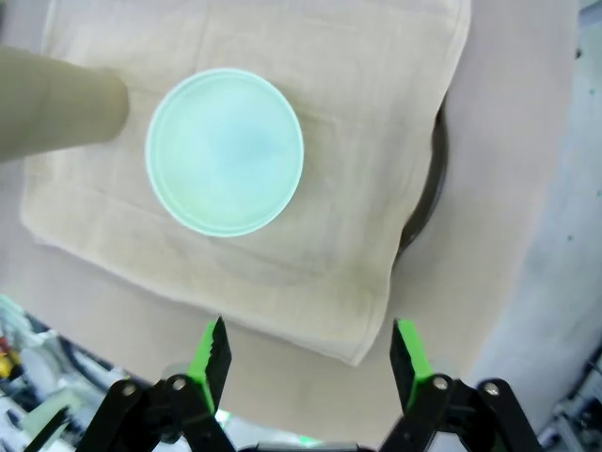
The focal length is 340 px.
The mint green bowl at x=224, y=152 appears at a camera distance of 26 centimeters.
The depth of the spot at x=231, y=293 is 29 centimeters.
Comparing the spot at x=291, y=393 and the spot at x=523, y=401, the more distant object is the spot at x=523, y=401.
